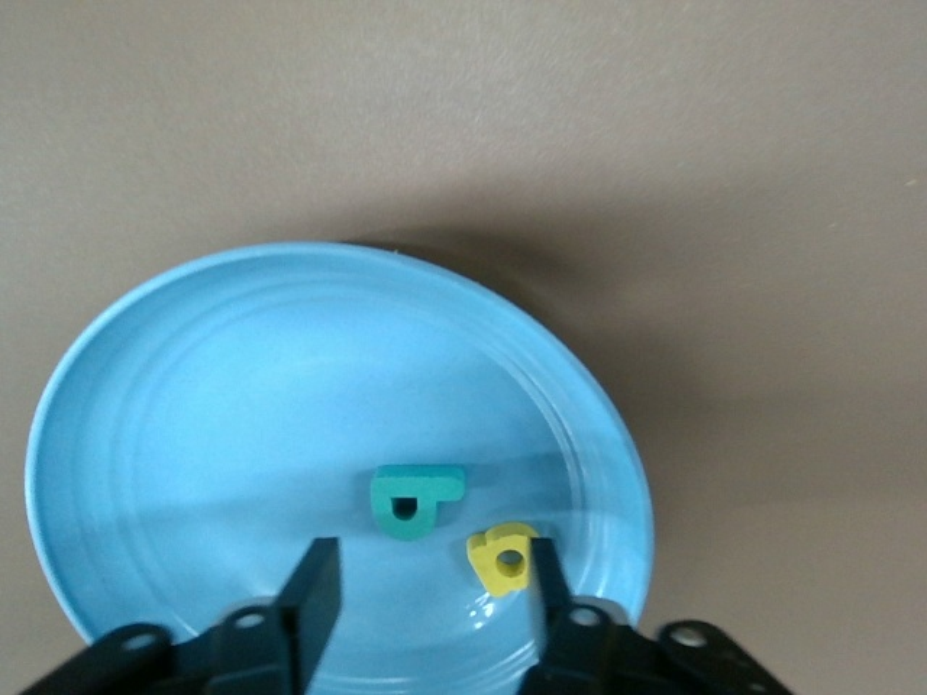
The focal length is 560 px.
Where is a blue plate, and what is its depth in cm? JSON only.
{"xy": [175, 422], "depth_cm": 18.3}
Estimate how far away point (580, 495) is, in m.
0.179
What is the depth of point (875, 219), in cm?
16.0
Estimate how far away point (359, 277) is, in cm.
15.7
